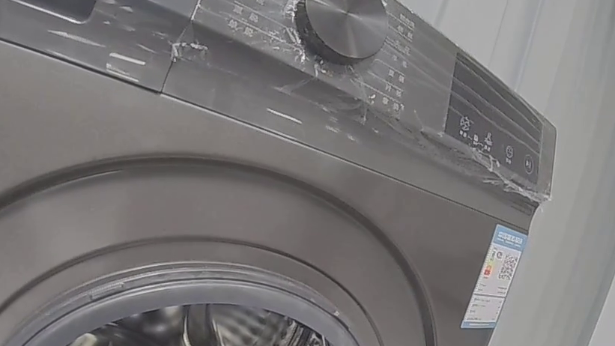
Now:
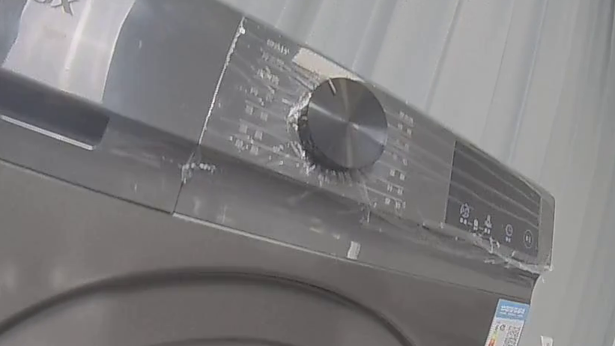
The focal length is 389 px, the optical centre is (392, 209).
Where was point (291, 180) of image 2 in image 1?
[286, 66]
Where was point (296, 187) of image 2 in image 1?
[291, 75]
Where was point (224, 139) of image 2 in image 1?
[218, 18]
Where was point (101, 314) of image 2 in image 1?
[82, 203]
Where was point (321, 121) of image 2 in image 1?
[319, 10]
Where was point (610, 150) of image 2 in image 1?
[611, 109]
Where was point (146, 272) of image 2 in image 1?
[131, 156]
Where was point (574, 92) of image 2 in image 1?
[577, 47]
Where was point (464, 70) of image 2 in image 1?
[467, 16]
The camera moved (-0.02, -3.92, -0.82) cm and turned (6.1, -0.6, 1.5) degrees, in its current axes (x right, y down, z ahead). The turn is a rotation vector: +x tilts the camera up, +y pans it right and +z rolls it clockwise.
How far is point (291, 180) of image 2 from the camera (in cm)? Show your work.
Same point in image 1: (286, 66)
Lens distortion: too large to triangulate
Depth by eye ~ 22.4 cm
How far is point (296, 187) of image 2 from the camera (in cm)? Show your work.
Same point in image 1: (291, 75)
Lens distortion: too large to triangulate
Depth by eye ~ 23.0 cm
